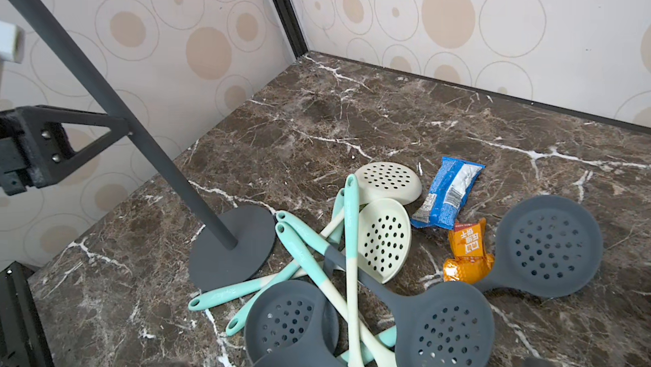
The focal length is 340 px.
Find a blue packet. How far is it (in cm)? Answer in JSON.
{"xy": [446, 198], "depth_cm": 44.0}
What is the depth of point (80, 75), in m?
0.324
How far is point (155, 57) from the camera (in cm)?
67.9
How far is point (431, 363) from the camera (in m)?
0.314
